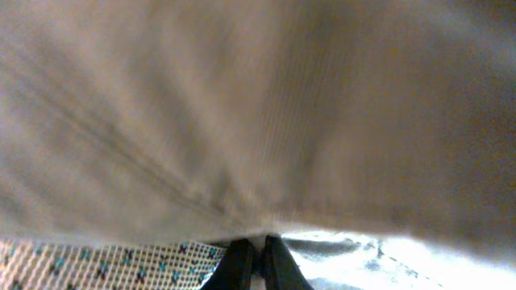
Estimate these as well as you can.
the pale beige cloth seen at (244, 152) depth value	108 millimetres
up-down alignment to the pale beige cloth, tool frame	Up: 22 millimetres
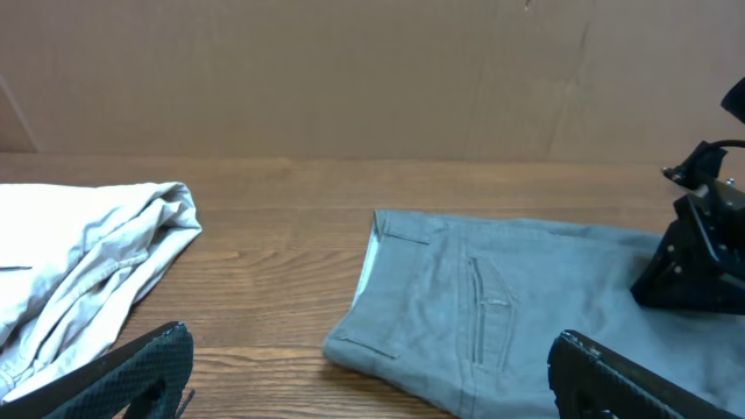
the grey shorts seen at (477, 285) depth value	358 millimetres
